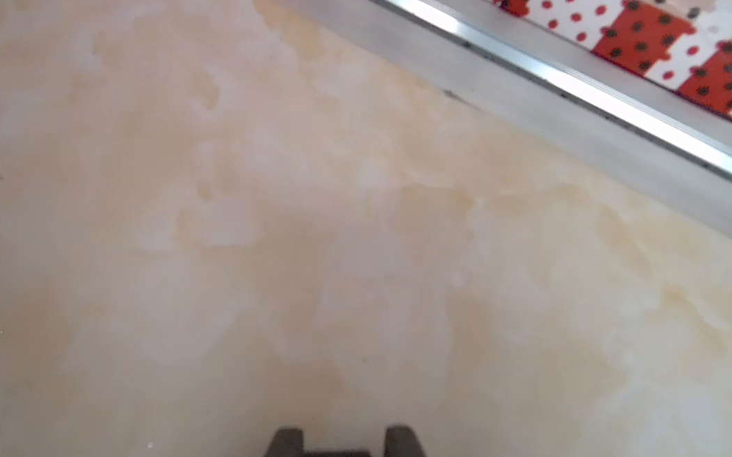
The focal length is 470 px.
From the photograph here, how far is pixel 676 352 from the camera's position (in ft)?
0.40

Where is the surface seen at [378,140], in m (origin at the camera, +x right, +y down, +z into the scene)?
(0.003, -0.022, 0.123)

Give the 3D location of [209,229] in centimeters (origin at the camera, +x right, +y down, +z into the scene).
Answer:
(-3.8, 0.0, 11.1)

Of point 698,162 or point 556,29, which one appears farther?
point 556,29

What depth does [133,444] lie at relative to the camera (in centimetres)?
9.9

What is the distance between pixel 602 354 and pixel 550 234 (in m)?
0.03

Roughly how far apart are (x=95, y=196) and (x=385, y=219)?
0.07 metres

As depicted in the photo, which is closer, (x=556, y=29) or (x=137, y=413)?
(x=137, y=413)

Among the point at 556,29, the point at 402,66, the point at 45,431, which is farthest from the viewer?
the point at 556,29

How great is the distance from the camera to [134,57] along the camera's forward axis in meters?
0.12

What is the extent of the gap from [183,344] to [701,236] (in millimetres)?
133

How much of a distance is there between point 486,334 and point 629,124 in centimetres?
7.9

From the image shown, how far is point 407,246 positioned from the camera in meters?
0.12

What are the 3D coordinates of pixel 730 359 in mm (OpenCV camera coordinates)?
(89, 29, 122)

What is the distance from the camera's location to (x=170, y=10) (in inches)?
4.87

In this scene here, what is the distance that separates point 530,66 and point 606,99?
0.03 meters

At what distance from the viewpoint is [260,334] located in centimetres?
10.7

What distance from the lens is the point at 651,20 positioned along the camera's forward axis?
0.495 feet

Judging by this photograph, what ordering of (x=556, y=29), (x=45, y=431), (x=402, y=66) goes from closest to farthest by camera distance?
(x=45, y=431) < (x=402, y=66) < (x=556, y=29)

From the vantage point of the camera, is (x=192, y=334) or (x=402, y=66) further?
(x=402, y=66)

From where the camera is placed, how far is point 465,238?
12.0 cm

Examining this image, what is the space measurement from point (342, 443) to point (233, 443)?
2.3 cm

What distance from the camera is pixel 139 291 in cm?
10.5
